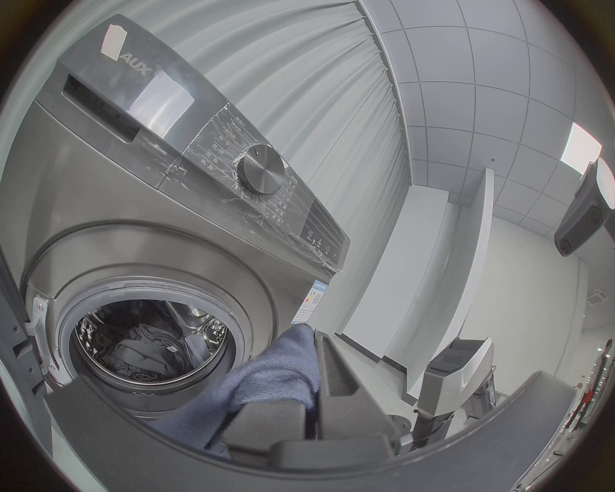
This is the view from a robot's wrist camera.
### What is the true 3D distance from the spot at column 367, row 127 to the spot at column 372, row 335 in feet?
8.6 feet

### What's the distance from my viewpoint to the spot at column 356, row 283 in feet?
6.8 feet

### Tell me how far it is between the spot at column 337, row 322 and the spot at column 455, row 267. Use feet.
6.5 feet

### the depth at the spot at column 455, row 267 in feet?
6.6 feet

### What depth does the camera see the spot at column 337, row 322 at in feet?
6.8 feet

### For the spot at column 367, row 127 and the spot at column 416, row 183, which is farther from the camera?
the spot at column 416, row 183

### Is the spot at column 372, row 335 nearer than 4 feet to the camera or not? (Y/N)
N

